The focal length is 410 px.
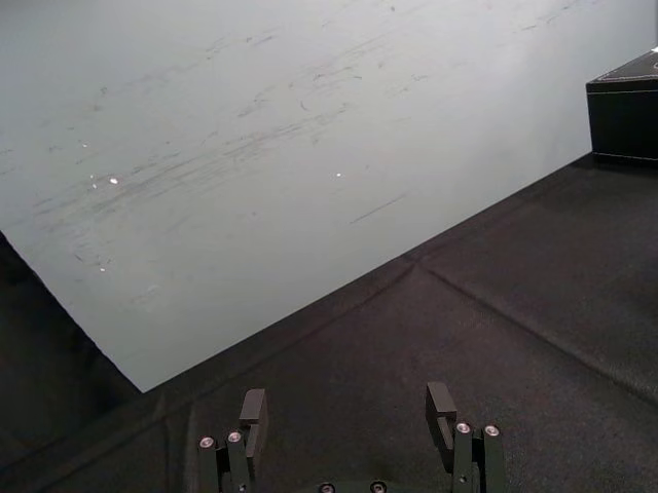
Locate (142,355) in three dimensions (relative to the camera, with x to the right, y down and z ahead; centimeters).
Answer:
(-31.3, 18.0, 66.7)

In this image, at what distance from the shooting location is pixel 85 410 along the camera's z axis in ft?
1.918

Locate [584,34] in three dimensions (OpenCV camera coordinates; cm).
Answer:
(43.2, -36.5, 69.3)

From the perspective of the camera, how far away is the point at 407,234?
711mm

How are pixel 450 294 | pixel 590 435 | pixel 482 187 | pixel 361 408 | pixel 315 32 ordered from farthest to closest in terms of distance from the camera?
pixel 482 187 > pixel 315 32 > pixel 450 294 > pixel 361 408 > pixel 590 435

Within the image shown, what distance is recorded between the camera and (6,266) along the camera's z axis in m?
0.593

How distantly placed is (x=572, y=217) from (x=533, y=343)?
21.3 cm

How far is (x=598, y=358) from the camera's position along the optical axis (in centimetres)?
28.7

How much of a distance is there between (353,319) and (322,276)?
0.798ft

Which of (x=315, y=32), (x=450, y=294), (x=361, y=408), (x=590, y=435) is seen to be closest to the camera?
(x=590, y=435)

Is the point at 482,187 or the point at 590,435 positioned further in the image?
the point at 482,187

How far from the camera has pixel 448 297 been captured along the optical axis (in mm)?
427

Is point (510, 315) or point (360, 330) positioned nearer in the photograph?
point (510, 315)

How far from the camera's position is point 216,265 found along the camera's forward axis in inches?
26.06

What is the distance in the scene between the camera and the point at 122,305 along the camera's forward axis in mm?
650

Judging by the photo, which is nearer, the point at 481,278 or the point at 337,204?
the point at 481,278

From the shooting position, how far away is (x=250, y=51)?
60.3 centimetres

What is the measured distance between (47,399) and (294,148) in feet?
1.638

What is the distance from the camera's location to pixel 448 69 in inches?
25.84

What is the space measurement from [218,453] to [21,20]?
2.297 ft

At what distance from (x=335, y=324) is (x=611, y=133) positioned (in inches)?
17.63

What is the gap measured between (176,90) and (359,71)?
27.7 cm

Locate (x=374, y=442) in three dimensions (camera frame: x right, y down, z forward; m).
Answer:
(0.031, 0.146, 0.303)
